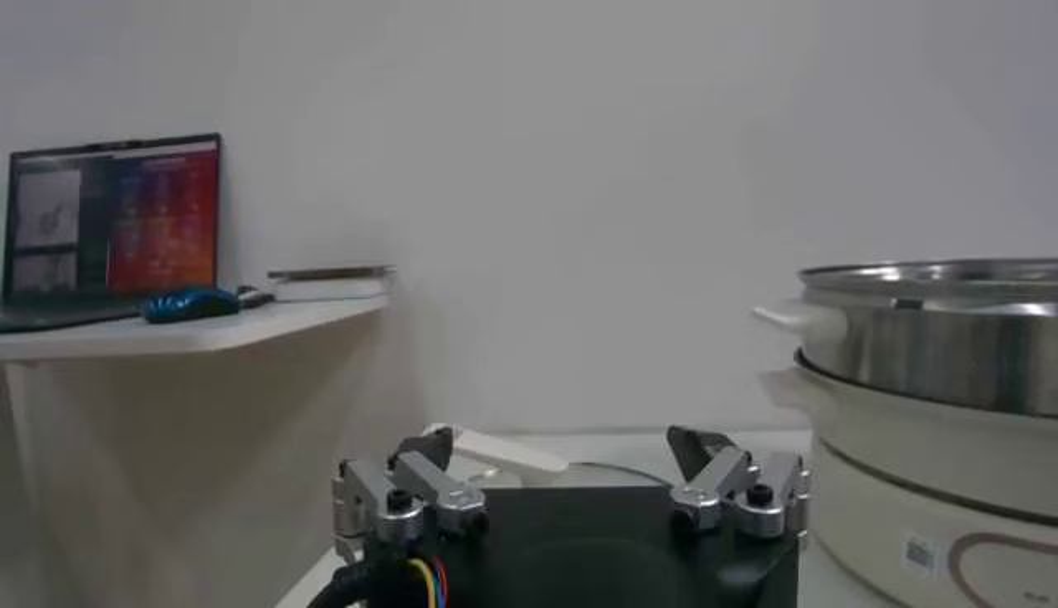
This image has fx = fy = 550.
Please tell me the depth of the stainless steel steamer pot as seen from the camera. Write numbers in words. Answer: Two hundred ninety-one millimetres.
